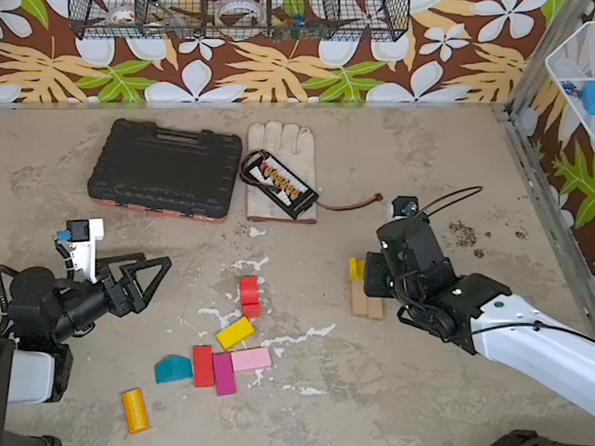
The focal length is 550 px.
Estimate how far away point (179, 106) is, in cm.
126.4
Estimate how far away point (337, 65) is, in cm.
119.0
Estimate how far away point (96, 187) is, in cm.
102.8
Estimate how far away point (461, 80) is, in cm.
122.3
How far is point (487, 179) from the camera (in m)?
1.113
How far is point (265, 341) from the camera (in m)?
0.900
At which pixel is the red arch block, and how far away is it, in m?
(251, 292), 0.944 m
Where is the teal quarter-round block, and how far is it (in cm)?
(172, 368), 84.9 cm
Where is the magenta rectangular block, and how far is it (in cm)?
(223, 367), 85.8 cm
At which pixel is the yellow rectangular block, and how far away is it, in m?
(241, 331), 0.906 m
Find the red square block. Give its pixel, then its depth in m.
(203, 368), 0.863 m
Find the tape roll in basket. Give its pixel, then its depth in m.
(236, 10), 1.001 m
